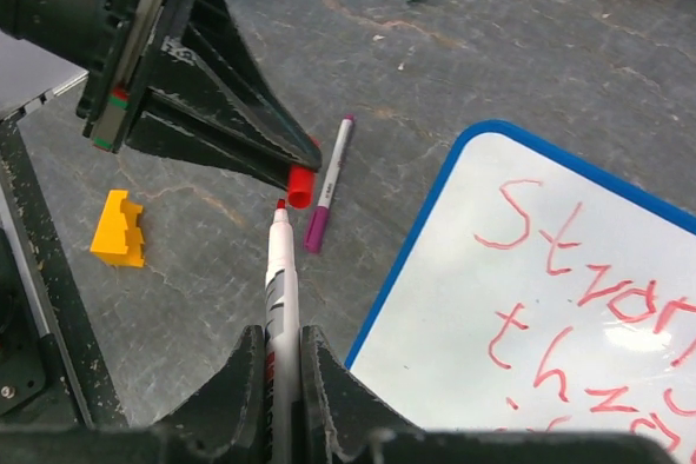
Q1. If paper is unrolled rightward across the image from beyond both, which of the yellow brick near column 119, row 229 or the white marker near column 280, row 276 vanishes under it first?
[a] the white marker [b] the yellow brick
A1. b

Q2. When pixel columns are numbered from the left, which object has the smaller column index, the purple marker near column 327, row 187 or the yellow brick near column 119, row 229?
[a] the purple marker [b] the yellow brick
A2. b

